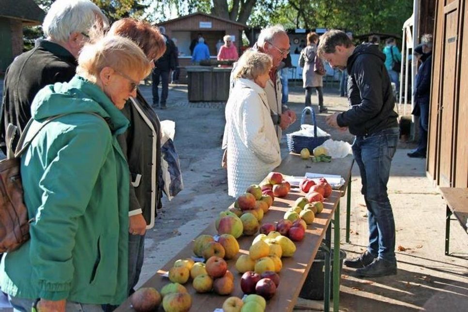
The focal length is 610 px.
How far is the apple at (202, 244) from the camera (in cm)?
270.3
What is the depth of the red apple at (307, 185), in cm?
404.3
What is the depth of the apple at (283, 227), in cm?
303.7
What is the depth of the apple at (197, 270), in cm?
241.6
